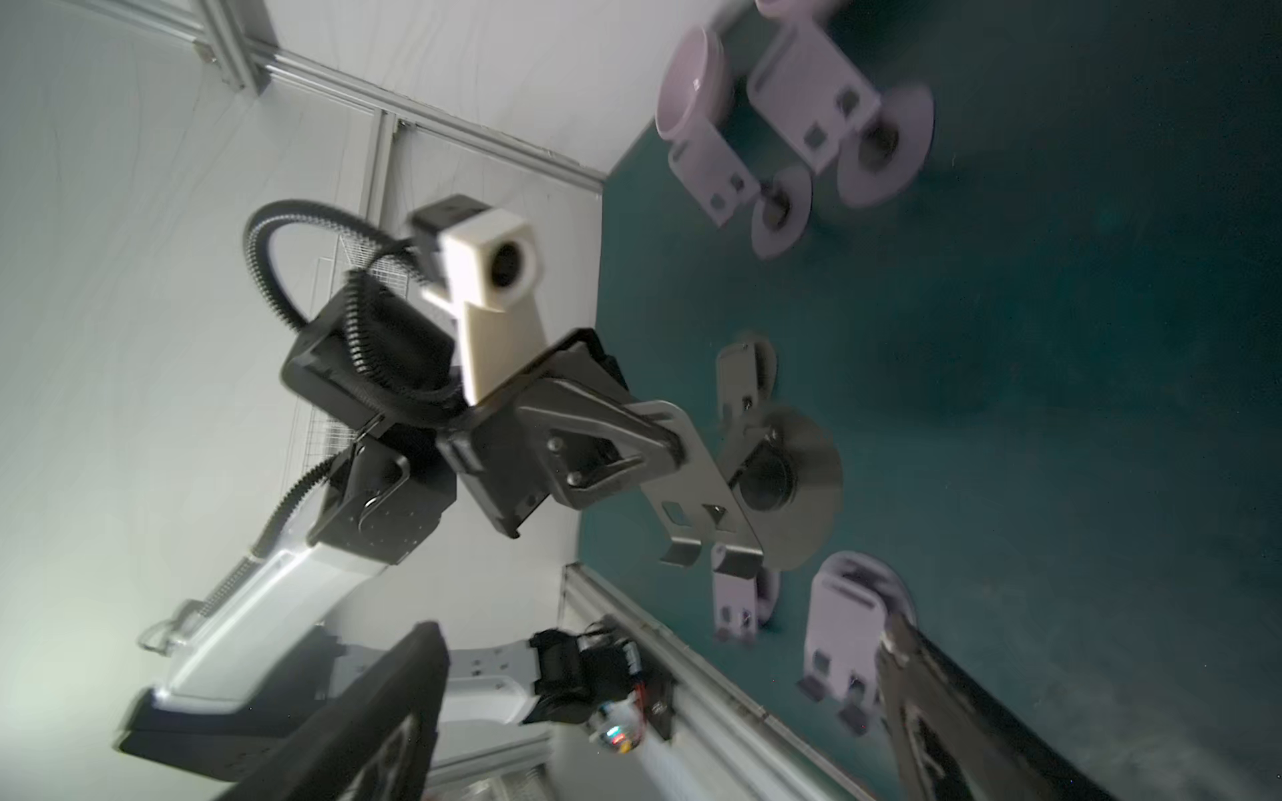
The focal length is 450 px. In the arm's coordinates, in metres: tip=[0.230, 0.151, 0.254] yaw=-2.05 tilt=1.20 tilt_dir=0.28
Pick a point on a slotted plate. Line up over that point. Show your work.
Slotted plate: at (812, 95)
Spot straight below the gripper: (1133, 587)
Error right in the picture: about -0.078 m
Error up in the picture: about 0.300 m
Picture right, in the arm's axes = (cos(yaw), sin(yaw)) = (cos(-2.05), sin(-2.05)) = (-0.461, -0.887)
Picture up, in the arm's axes = (-sin(yaw), cos(yaw)) = (0.887, -0.461)
Move = error right * picture right + error up * picture up = -0.078 * (-0.461, -0.887) + 0.300 * (0.887, -0.461) = (0.302, -0.069) m
New position = tip + move = (0.230, 0.151) + (0.302, -0.069) = (0.532, 0.082) m
Length of the move = sqrt(0.302^2 + (-0.069)^2) = 0.310 m
Lined up already (within 0.02 m)? 0.310 >= 0.02, so no
